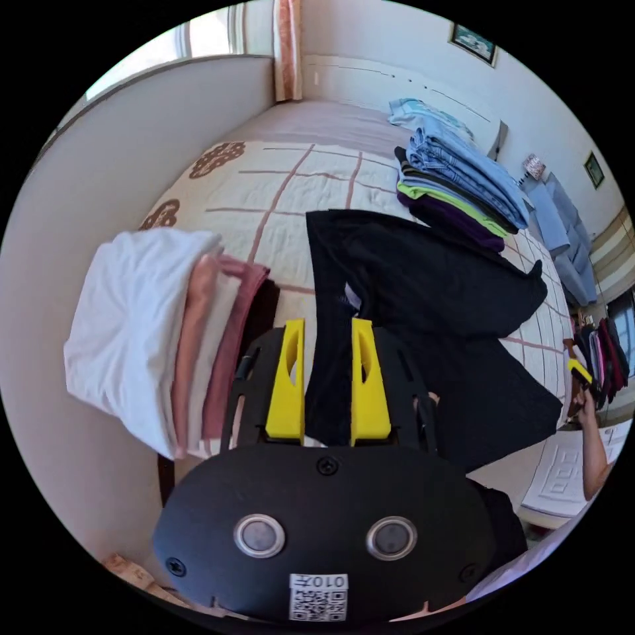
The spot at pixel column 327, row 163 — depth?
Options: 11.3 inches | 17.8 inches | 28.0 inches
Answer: 17.8 inches
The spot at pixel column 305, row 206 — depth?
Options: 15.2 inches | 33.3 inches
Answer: 15.2 inches
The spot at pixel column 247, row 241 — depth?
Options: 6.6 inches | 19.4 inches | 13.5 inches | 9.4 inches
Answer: 13.5 inches
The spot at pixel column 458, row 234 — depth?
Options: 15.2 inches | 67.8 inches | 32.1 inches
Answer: 15.2 inches
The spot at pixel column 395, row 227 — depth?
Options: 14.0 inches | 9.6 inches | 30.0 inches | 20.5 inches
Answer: 14.0 inches
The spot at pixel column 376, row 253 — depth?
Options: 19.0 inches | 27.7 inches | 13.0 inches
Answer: 13.0 inches
